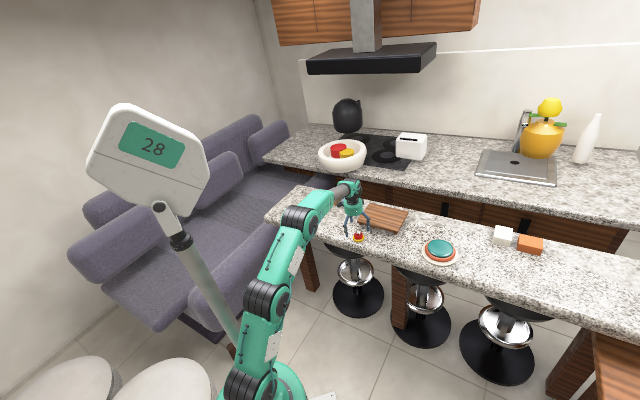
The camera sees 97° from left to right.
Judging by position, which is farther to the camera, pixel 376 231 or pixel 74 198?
pixel 74 198

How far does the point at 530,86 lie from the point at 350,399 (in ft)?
8.31

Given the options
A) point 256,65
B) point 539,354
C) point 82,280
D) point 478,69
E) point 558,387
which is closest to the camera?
point 558,387

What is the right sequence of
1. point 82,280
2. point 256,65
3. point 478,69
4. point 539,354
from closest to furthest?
1. point 539,354
2. point 478,69
3. point 82,280
4. point 256,65

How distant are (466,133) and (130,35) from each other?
9.864 feet

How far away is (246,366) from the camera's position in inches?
33.94

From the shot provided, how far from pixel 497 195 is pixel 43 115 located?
3203 mm

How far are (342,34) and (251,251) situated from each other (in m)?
1.88

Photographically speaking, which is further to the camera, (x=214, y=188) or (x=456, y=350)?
(x=214, y=188)

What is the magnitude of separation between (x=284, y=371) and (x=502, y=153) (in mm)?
2149

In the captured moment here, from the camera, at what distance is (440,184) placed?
80.31 inches

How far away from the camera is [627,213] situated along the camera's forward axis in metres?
1.57

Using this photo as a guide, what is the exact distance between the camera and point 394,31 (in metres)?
2.14

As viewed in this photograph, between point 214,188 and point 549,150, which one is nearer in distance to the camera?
point 549,150

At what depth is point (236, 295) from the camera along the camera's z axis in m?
1.96

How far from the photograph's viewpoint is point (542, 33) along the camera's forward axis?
7.343 ft

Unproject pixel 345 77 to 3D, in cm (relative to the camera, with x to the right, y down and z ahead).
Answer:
(25.3, -121.5, 284.2)

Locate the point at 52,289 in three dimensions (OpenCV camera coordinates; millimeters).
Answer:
(-2168, 725, 2323)

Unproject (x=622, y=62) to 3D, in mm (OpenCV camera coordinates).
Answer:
(1909, -868, 1808)

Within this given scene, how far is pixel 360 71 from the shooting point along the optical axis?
6.921ft

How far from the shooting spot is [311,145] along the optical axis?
9.498 feet

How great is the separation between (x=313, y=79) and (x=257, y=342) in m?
2.78

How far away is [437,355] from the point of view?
1.98m
